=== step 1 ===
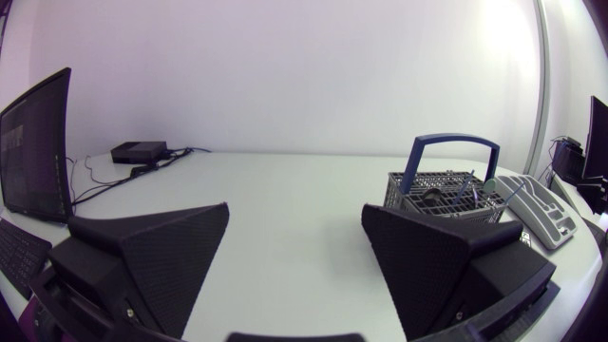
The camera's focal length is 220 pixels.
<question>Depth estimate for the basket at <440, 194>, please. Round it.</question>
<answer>About 29 cm from the camera.</answer>
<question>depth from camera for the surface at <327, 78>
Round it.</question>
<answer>Its depth is about 71 cm.</answer>
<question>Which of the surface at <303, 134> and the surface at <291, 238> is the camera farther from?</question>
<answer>The more distant is the surface at <303, 134>.</answer>
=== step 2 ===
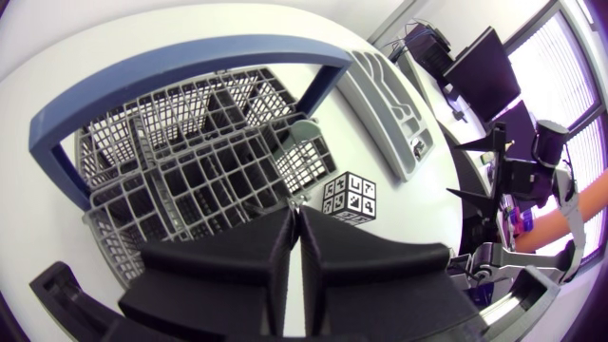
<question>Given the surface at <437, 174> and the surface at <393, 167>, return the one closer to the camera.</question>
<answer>The surface at <393, 167> is closer to the camera.</answer>
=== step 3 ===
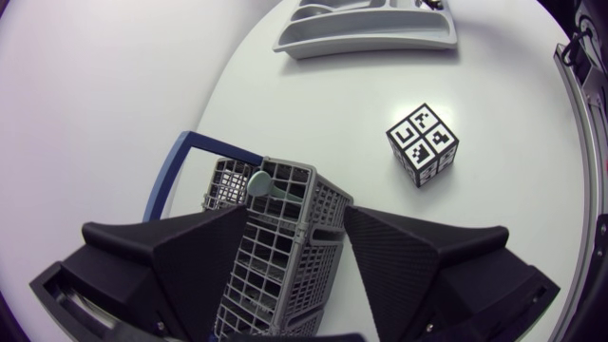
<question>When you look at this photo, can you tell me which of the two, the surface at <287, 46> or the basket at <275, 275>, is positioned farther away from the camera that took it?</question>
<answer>The surface at <287, 46> is the more distant one.</answer>
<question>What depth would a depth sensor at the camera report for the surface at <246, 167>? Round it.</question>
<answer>It's about 23 cm away.</answer>
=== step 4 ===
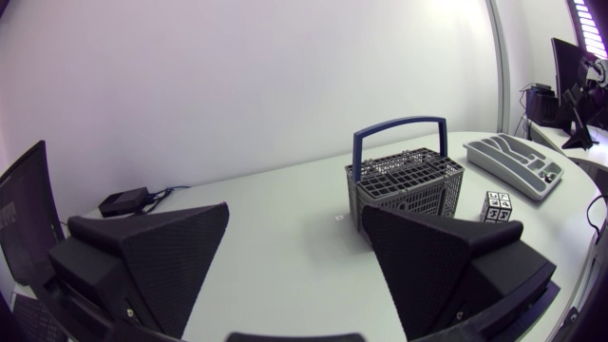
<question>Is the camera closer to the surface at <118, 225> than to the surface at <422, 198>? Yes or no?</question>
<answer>yes</answer>
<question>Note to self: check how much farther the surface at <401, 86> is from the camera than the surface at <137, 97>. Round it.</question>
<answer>The surface at <401, 86> is 14 cm farther back.</answer>
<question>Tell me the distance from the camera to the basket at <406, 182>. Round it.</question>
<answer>About 33 cm.</answer>
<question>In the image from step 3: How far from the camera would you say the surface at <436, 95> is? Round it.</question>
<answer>About 25 cm from the camera.</answer>
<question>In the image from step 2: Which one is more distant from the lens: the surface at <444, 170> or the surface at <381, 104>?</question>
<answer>Looks like the surface at <444, 170>.</answer>
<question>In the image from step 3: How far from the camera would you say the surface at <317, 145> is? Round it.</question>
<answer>About 34 cm from the camera.</answer>
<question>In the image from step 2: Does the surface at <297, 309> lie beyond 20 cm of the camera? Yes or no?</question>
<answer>yes</answer>
